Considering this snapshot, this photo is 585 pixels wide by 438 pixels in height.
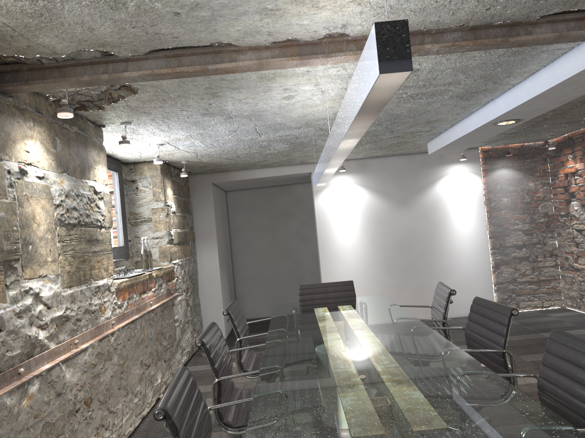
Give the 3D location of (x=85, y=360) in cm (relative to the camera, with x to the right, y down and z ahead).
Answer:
(-119, 81, 290)

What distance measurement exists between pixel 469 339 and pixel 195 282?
405cm

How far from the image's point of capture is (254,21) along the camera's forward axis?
78.9 inches

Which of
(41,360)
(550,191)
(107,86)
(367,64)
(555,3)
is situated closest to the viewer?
(367,64)

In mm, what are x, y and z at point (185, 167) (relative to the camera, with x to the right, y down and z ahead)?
(-1246, -598, 5923)

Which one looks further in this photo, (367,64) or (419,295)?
(419,295)

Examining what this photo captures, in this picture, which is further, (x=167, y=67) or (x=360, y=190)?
(x=360, y=190)

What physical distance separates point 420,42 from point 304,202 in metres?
5.63

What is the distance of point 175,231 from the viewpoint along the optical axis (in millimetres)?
5410

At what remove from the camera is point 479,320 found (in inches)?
108

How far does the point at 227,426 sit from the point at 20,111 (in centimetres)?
180

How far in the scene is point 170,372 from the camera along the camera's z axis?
4.70 metres

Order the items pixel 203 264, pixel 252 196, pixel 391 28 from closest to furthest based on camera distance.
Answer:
pixel 391 28, pixel 203 264, pixel 252 196

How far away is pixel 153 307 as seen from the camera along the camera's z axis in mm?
4164

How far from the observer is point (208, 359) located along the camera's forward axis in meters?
2.41

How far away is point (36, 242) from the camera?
2.46 metres

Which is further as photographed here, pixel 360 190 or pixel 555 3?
pixel 360 190

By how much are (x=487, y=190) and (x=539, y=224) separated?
4.28ft

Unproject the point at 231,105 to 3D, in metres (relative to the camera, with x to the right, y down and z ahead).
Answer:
(-0.39, -0.73, 3.27)

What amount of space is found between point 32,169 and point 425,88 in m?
2.37

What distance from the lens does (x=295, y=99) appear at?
3.26 m

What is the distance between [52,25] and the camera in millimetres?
1873

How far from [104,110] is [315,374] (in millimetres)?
2065
